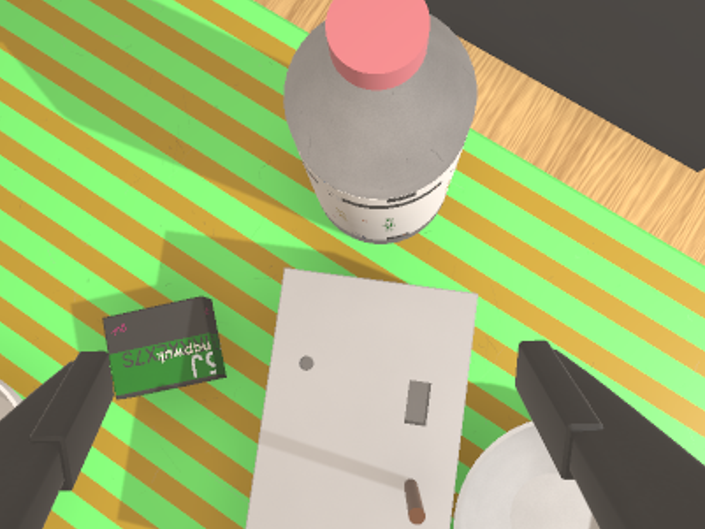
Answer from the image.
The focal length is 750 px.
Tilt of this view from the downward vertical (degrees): 8
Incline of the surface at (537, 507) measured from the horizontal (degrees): 0
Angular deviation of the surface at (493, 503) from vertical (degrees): 46
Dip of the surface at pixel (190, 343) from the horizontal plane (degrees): 0
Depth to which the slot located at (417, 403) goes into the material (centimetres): 1.8
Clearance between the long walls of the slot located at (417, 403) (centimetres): 0.9
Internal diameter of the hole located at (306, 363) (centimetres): 0.6
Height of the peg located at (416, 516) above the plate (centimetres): 6.3
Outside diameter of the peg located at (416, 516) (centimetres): 0.6
